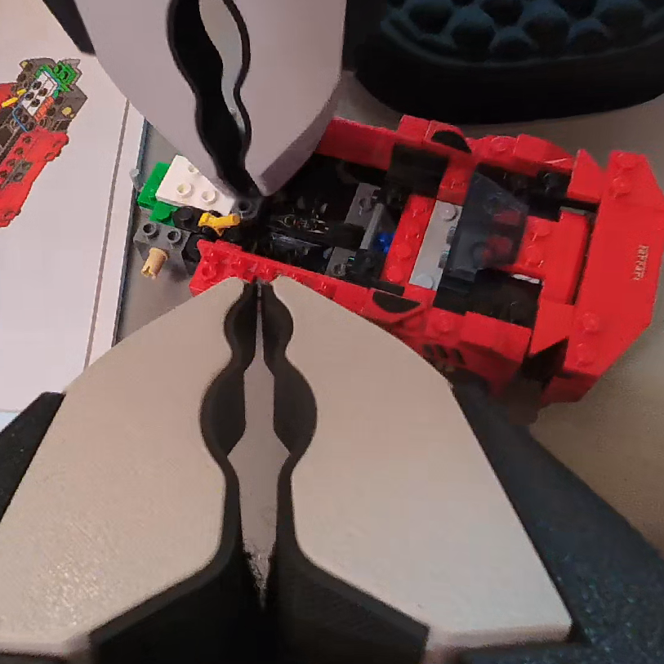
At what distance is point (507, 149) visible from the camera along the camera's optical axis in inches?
7.32

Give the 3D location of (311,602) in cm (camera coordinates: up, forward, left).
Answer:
(-2.9, 7.1, 0.3)

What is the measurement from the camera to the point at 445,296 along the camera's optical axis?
0.569ft

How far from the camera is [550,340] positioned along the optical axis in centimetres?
16.0

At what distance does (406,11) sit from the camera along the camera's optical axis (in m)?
0.220

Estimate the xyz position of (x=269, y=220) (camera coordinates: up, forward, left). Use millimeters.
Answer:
(34, 195, 20)

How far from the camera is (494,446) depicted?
3.49 inches

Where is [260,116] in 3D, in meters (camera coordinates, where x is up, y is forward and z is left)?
(0.051, 0.154, 0.018)

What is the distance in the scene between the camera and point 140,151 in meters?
0.218

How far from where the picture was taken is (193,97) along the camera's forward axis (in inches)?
6.00

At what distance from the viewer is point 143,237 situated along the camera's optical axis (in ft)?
0.633

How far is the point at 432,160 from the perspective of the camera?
190 millimetres
